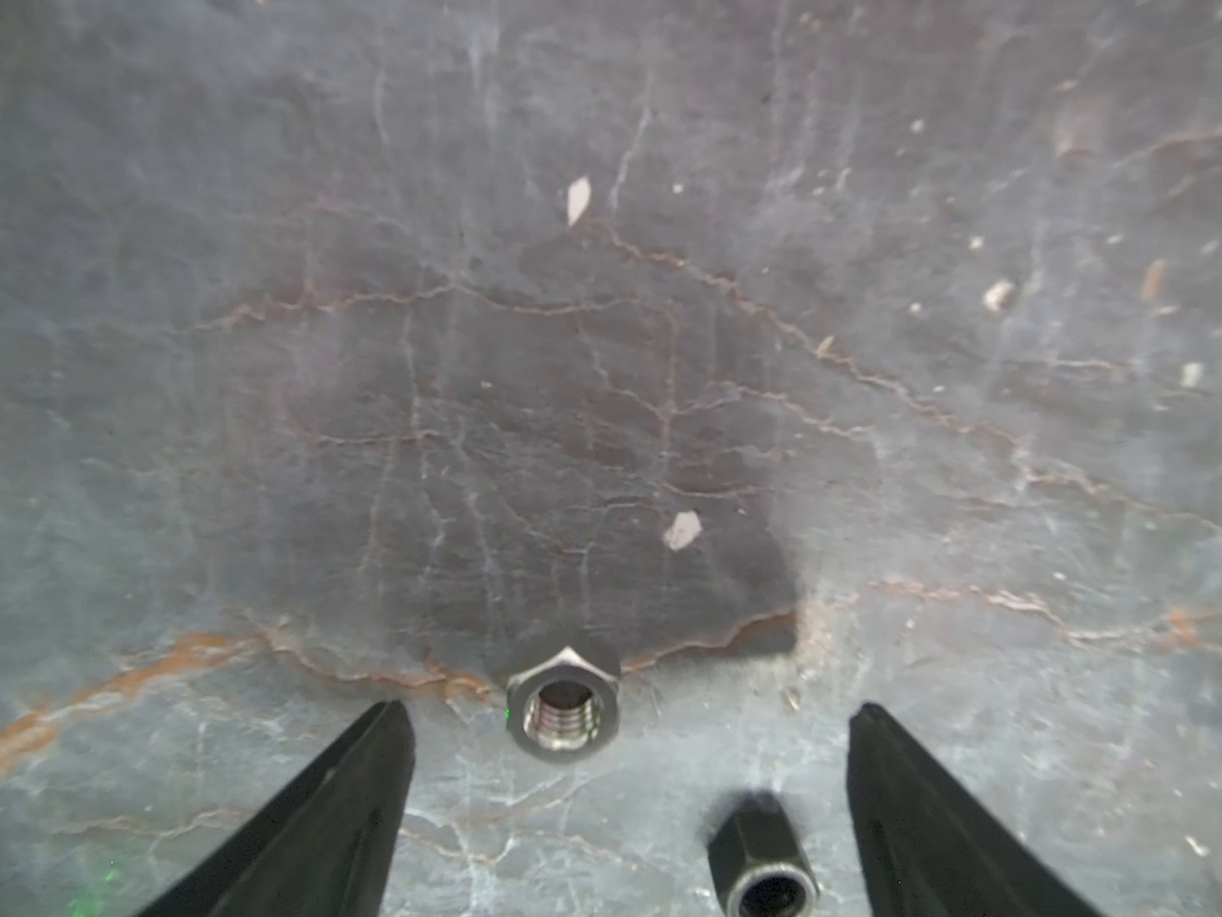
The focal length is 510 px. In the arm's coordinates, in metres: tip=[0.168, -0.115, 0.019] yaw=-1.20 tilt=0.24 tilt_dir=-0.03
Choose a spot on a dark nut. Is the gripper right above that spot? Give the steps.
Dark nut: at (761, 866)
Where the gripper would land: (616, 719)
Offset right in the image ≈ 0.030 m
Offset up in the image ≈ -0.035 m
Image right, in the arm's axes = (cos(yaw), sin(yaw)) = (cos(-1.20), sin(-1.20)) = (0.362, -0.932)
Image up, in the arm's axes = (-sin(yaw), cos(yaw)) = (0.932, 0.362)
Move = offset right × image right + offset up × image up = 0.030 × (0.362, -0.932) + (-0.035) × (0.932, 0.362) = (-0.022, -0.041) m
Goal = tip + move = (0.168, -0.115) + (-0.022, -0.041) = (0.146, -0.156) m
Length of the move = √((-0.022)² + (-0.041)²) = 0.047 m
Lined up (within 0.02 m)? 0.047 ≥ 0.02, so no
